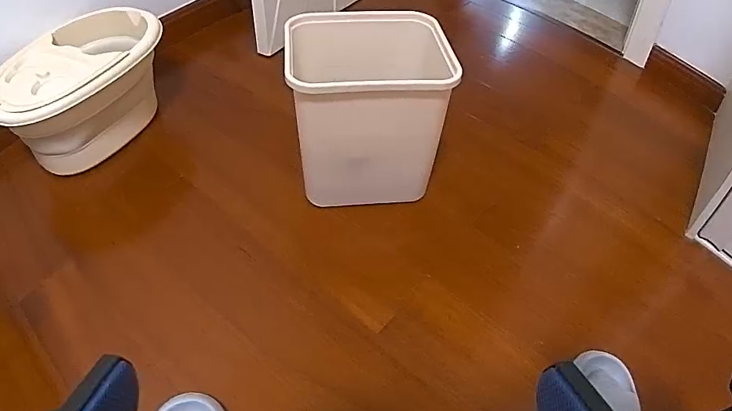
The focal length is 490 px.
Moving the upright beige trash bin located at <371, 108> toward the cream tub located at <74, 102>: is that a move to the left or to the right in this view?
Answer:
left
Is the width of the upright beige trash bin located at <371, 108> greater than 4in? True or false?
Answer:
true
